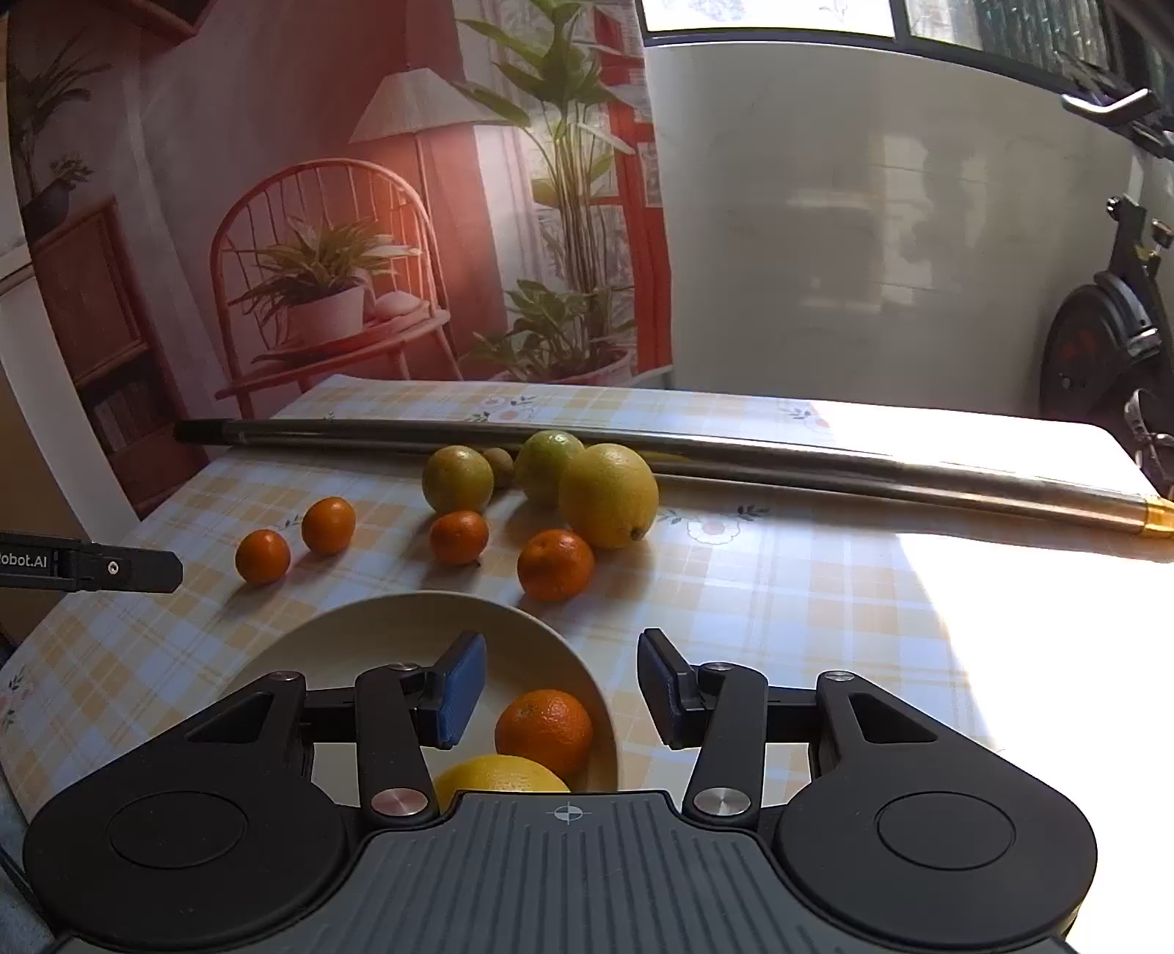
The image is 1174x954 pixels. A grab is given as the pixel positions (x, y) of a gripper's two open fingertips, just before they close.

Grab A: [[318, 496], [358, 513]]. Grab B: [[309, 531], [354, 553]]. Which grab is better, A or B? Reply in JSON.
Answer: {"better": "B", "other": "finger_hits_object"}

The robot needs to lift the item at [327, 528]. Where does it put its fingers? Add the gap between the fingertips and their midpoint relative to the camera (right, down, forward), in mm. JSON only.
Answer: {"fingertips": [[306, 562], [364, 516]], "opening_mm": 54, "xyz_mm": [-151, 17, 345]}

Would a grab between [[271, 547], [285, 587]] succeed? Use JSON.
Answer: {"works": true}

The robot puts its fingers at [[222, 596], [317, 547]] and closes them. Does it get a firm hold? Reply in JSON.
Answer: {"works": false, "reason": "blocked"}

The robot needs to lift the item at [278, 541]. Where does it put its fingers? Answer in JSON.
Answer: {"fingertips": [[233, 576], [305, 564]]}

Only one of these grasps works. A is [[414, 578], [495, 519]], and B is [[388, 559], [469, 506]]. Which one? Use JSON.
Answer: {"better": "A", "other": "misses"}

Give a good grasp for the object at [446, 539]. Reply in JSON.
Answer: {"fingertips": [[420, 535], [514, 572]]}

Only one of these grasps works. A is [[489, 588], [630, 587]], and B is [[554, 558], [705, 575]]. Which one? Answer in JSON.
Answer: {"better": "A", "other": "finger_hits_object"}

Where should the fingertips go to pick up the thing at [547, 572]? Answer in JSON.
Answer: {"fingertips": [[499, 561], [627, 600]]}

